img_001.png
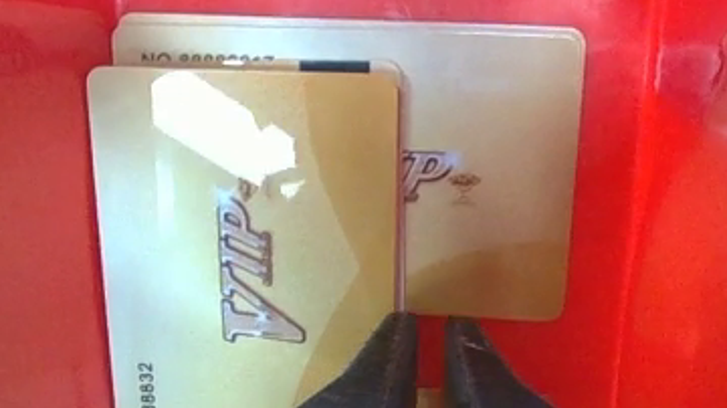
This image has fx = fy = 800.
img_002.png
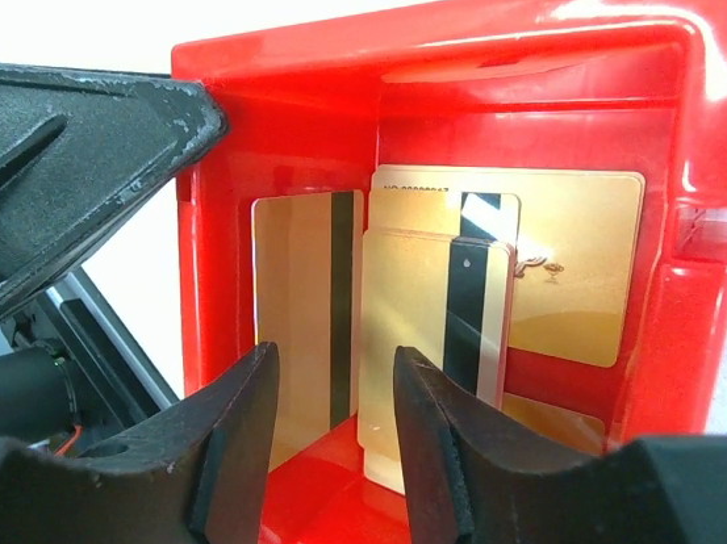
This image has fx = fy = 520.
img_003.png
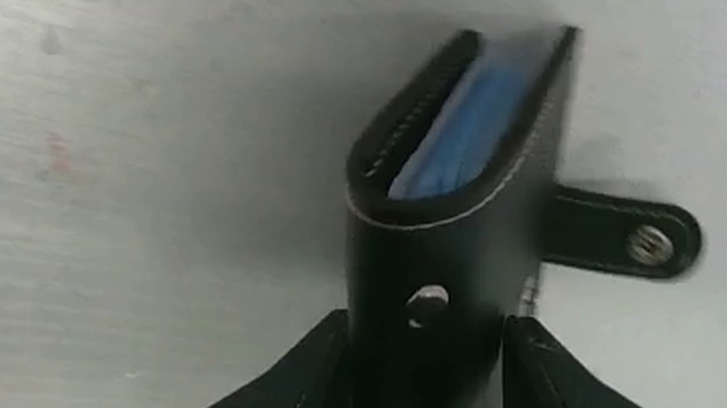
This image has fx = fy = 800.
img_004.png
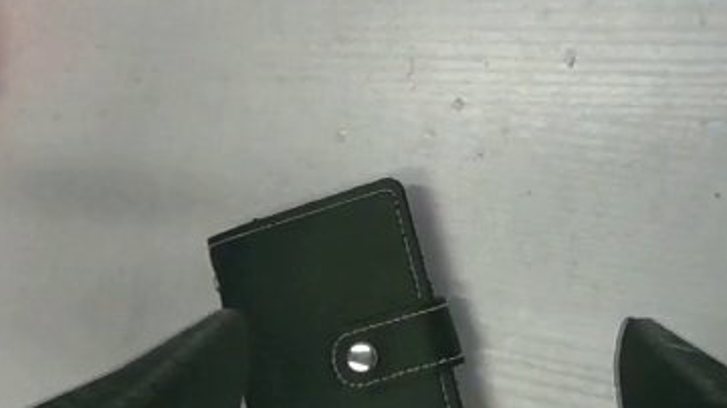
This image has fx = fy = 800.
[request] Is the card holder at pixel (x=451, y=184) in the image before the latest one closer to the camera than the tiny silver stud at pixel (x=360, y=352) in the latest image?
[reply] yep
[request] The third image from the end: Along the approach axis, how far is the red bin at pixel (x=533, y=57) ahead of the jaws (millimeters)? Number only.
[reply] 10
